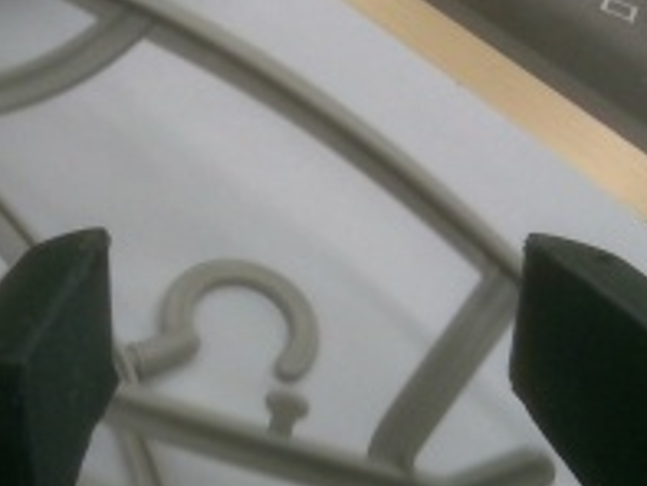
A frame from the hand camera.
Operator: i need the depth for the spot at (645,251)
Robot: 395 mm
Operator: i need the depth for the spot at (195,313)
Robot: 290 mm
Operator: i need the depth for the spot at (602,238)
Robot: 393 mm
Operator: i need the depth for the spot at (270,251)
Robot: 323 mm
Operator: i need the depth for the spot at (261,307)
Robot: 302 mm
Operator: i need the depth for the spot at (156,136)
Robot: 350 mm
